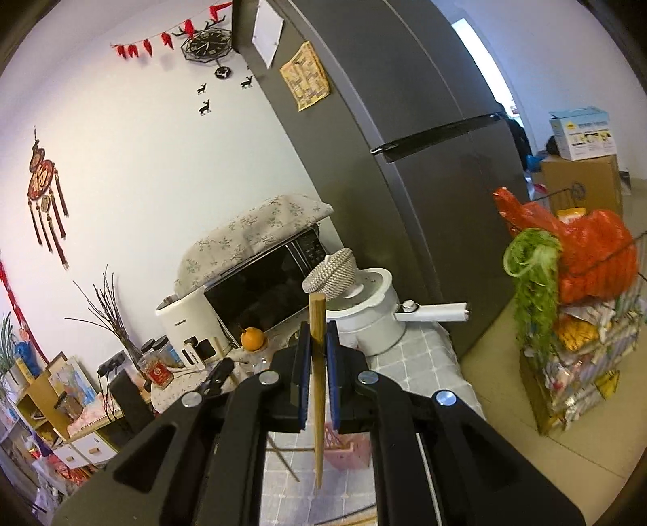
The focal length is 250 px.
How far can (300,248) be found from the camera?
0.852 m

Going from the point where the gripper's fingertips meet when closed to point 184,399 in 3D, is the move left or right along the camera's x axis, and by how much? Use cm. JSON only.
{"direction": "left", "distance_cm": 4.3}

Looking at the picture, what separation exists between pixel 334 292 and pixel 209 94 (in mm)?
1138

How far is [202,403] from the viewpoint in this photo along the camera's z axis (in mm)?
61

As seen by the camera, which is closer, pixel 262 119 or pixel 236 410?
pixel 236 410

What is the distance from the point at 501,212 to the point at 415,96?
43.8 centimetres

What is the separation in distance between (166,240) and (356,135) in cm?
91.5

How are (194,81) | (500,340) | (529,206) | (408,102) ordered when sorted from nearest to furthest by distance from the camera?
(529,206) < (408,102) < (500,340) < (194,81)

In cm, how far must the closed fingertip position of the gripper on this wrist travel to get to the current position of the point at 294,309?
76.6

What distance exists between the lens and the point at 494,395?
596 mm

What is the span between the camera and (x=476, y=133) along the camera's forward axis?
0.682 m

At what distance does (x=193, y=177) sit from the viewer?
38.85 inches

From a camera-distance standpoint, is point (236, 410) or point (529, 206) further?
point (529, 206)

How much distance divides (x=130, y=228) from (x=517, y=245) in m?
1.356

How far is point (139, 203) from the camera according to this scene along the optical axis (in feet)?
3.014

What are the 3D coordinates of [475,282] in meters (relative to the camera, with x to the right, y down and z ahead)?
(0.554, 0.051, 0.755)

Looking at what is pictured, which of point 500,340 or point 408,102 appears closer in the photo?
point 408,102

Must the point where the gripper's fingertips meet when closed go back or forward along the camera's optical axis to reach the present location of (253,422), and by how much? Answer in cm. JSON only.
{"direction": "back", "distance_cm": 7.3}

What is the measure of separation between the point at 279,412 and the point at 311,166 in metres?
1.084

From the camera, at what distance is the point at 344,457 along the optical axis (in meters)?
0.355

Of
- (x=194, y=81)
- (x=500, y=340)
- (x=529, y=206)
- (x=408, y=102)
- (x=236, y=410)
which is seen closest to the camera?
(x=236, y=410)

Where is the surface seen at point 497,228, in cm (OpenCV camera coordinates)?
(69.1, -15.2, 77.2)

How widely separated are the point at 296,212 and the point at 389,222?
0.995 feet

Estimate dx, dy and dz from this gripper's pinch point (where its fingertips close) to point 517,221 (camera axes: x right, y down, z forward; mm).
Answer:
(385, -127, 236)

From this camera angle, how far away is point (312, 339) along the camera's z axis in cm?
11.2

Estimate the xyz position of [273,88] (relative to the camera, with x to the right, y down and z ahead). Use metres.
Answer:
(-0.201, -0.788, 0.876)

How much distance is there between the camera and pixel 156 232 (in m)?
0.968
